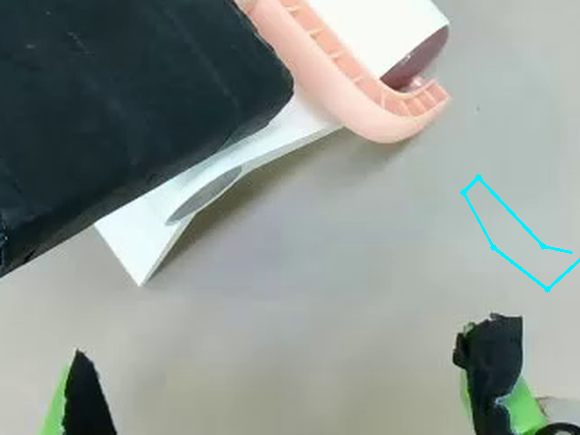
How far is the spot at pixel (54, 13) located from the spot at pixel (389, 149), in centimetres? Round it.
15 cm
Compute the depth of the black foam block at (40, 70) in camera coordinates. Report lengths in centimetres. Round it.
10 cm
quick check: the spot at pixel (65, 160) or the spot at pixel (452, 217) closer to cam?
the spot at pixel (65, 160)
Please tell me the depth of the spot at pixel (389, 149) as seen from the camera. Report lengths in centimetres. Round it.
24 cm
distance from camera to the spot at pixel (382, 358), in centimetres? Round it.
23 cm
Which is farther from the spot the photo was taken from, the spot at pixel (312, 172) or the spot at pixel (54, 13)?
the spot at pixel (312, 172)
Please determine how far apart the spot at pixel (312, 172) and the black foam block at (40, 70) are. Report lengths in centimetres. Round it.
15 cm
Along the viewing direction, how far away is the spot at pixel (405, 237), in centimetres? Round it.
24 cm
